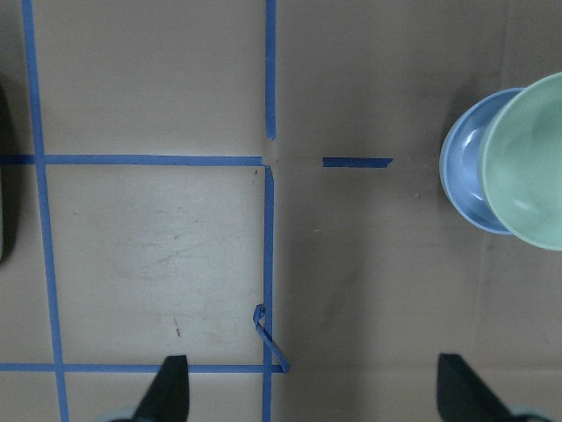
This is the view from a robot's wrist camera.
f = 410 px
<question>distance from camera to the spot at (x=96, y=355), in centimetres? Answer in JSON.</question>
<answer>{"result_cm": 46.7}</answer>
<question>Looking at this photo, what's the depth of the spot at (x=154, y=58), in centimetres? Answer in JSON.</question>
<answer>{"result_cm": 40.8}</answer>
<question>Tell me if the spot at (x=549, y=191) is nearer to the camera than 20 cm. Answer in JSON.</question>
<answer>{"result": false}</answer>
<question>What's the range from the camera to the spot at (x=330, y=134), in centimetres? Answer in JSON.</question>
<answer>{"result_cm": 42.5}</answer>
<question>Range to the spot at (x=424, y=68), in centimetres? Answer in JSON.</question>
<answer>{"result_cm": 41.3}</answer>
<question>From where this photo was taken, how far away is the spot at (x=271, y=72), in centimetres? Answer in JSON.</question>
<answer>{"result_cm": 41.2}</answer>
